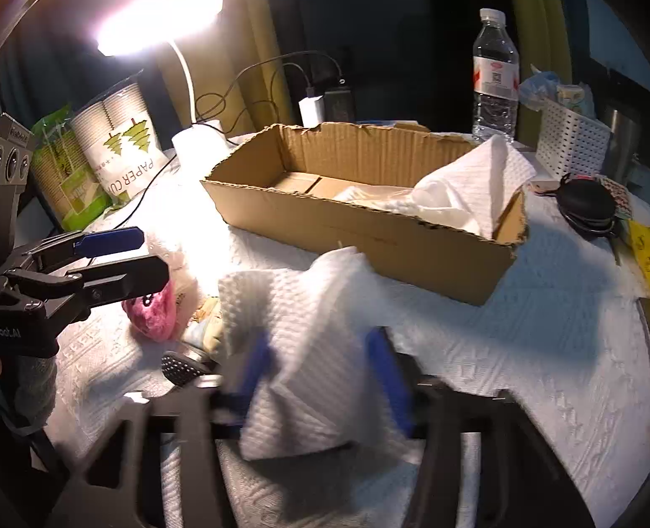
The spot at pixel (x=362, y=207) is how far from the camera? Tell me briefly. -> The spot at pixel (x=362, y=207) lies at roughly 139 mm from the camera.
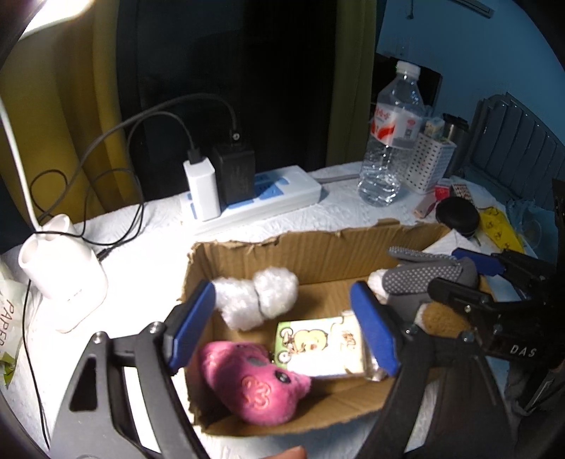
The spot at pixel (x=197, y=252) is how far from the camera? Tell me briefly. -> The spot at pixel (x=197, y=252) lies at roughly 146 mm from the camera.
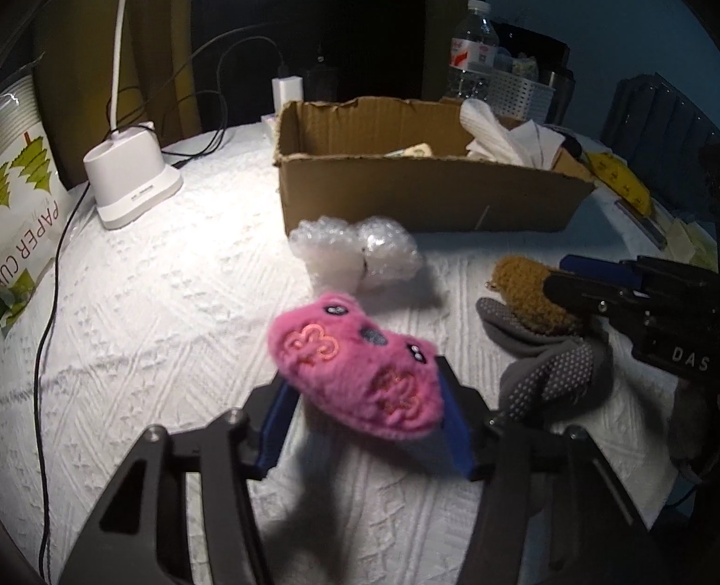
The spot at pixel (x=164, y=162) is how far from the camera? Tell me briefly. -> The spot at pixel (x=164, y=162) lies at roughly 273 mm from the camera.
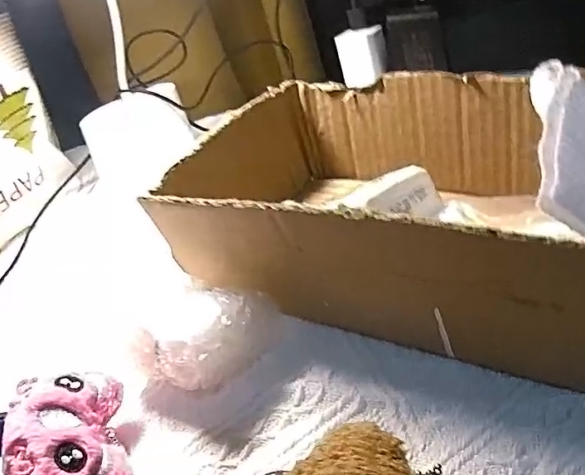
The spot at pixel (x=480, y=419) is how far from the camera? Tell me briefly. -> The spot at pixel (x=480, y=419) lies at roughly 153 mm from the camera.
